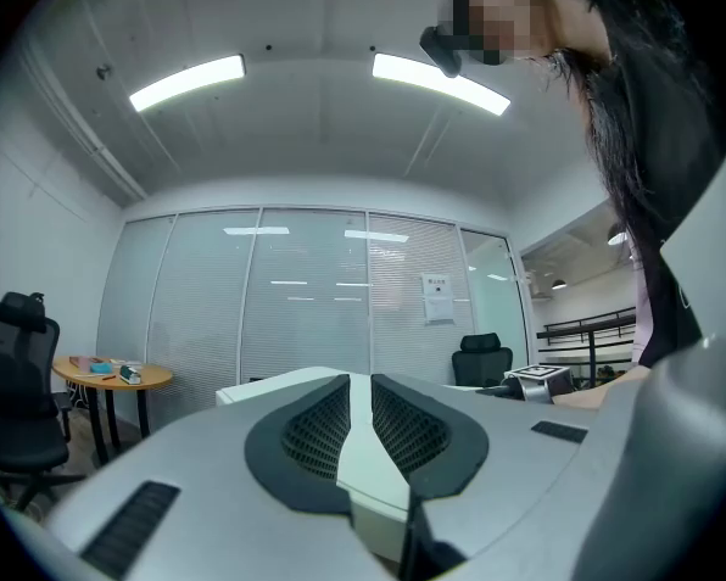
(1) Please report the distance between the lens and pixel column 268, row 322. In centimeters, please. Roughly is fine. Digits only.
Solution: 136
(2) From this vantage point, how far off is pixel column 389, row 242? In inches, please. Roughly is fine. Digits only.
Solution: 68
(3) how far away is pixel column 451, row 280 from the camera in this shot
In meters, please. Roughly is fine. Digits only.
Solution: 1.75
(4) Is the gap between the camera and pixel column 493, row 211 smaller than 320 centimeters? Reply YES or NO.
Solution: YES.
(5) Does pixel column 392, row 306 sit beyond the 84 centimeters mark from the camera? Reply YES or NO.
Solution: YES.
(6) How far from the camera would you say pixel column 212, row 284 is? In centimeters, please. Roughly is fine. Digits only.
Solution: 133
